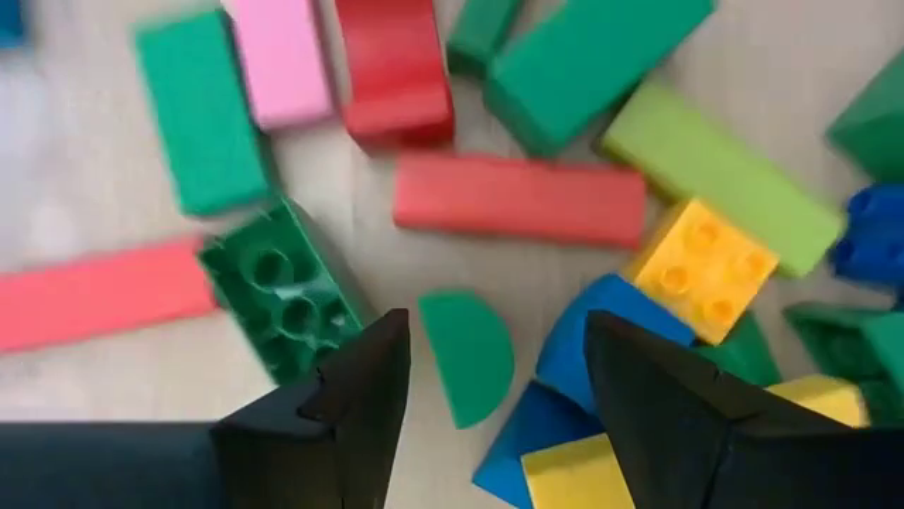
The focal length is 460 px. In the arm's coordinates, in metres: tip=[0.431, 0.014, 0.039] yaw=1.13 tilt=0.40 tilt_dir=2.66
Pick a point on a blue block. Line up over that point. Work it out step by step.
Blue block: pixel (567, 351)
Where the gripper would land: (489, 328)
Offset right in the picture ≈ 0.022 m
Offset up in the picture ≈ -0.006 m
Picture right, in the arm's axes = (cos(yaw), sin(yaw)) = (cos(1.13), sin(1.13)) = (0.427, 0.904)
Picture up, in the arm's axes = (-sin(yaw), cos(yaw)) = (-0.904, 0.427)
Move = offset right · picture right + offset up · picture up = 0.022 · (0.427, 0.904) + (-0.006) · (-0.904, 0.427) = (0.015, 0.017) m
New position = tip + move = (0.431, 0.014) + (0.015, 0.017) = (0.446, 0.031) m
Distance to move = √(0.015² + 0.017²) = 0.023 m
Lined up before the move (within 0.02 m)? 0.023 ≥ 0.02, so no
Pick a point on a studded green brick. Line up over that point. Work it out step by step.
Studded green brick: pixel (284, 289)
Where the gripper would land: (489, 328)
Offset right in the picture ≈ -0.059 m
Offset up in the picture ≈ 0.011 m
Picture right, in the arm's axes = (cos(yaw), sin(yaw)) = (cos(1.13), sin(1.13)) = (0.427, 0.904)
Picture up, in the arm's axes = (-sin(yaw), cos(yaw)) = (-0.904, 0.427)
Move = offset right · picture right + offset up · picture up = -0.059 · (0.427, 0.904) + 0.011 · (-0.904, 0.427) = (-0.035, -0.049) m
New position = tip + move = (0.431, 0.014) + (-0.035, -0.049) = (0.396, -0.035) m
Distance to move = √((-0.035)² + (-0.049)²) = 0.060 m
Lined up before the move (within 0.02 m)? 0.060 ≥ 0.02, so no
